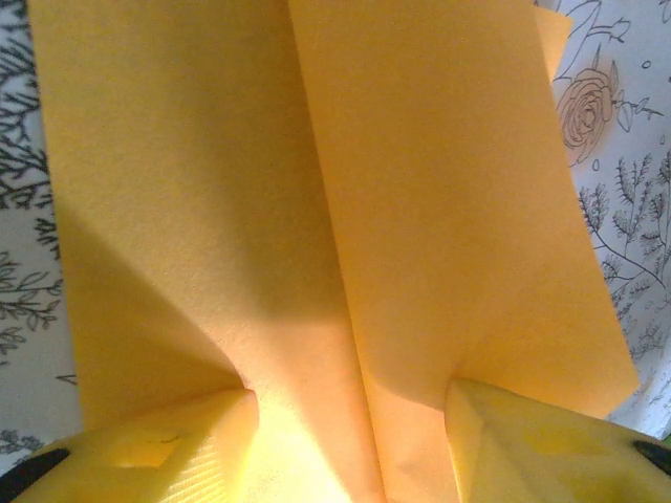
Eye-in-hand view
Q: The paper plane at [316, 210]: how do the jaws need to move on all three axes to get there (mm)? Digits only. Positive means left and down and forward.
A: (+6, -44, +6)
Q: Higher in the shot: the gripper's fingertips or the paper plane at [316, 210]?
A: the paper plane at [316, 210]
